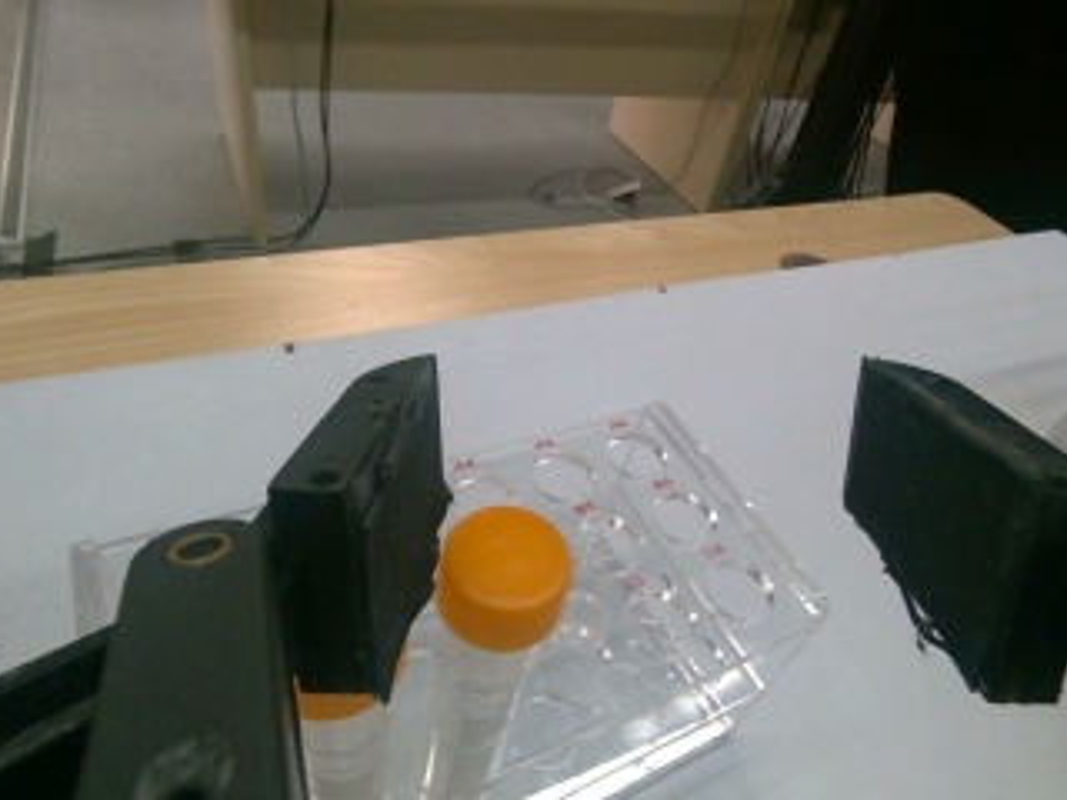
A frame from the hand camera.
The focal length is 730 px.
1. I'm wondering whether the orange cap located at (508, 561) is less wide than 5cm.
yes
